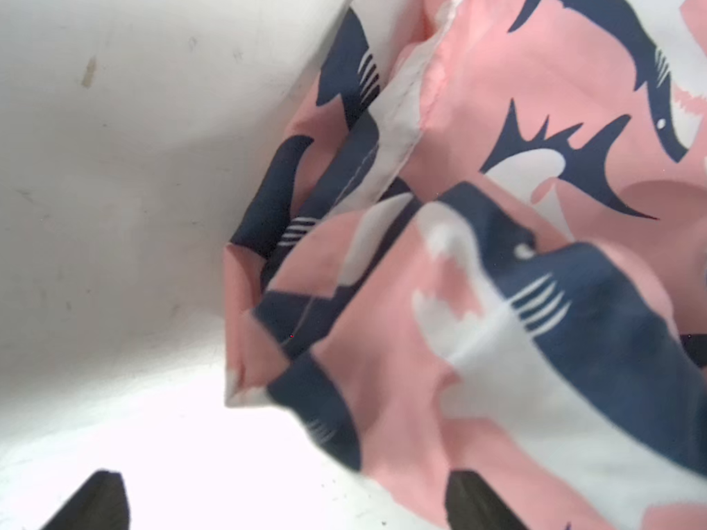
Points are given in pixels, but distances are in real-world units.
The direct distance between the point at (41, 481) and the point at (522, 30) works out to 21.8 cm.
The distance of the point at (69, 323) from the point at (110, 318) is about 1.1 cm.
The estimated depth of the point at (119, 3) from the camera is 11.6 cm.
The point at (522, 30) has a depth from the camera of 18.7 cm.
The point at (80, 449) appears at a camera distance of 12.7 cm.
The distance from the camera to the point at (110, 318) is 12.6 cm.
